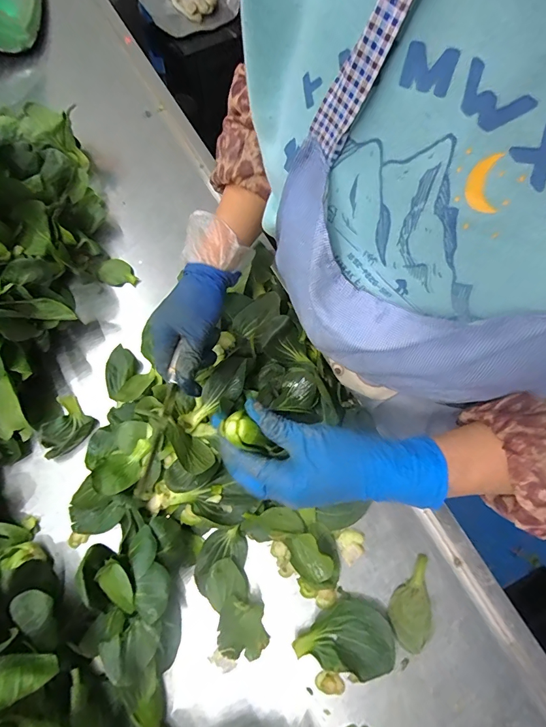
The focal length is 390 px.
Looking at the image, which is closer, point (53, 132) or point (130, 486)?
point (130, 486)

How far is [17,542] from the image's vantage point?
44.0 cm

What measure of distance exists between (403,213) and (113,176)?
0.57 metres

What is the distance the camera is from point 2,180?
500 millimetres

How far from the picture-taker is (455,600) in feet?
1.37

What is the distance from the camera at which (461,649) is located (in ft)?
1.32

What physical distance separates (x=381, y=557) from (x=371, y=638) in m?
0.08

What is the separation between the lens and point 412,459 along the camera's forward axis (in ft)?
0.92

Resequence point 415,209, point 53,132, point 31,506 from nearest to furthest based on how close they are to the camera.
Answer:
point 415,209
point 31,506
point 53,132

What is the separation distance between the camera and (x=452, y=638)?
407 millimetres

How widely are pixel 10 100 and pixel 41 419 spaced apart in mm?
669

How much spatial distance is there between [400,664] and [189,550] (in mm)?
251

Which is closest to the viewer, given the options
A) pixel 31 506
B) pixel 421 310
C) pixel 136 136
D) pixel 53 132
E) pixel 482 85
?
pixel 482 85

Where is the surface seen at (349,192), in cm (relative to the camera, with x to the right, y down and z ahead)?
(4.6, -10.3, 23.2)

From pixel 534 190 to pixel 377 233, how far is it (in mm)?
82

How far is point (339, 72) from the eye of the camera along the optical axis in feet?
0.67

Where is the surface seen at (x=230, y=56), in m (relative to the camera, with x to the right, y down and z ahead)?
(-0.124, -0.893, 1.122)

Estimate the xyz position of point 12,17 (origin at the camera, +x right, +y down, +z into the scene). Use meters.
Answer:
(-0.460, -0.613, 0.683)

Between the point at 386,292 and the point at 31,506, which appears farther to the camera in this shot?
the point at 31,506

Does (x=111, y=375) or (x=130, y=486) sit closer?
(x=130, y=486)

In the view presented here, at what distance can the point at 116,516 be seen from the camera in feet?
1.42

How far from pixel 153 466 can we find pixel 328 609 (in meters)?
0.25

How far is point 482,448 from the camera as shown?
288 mm
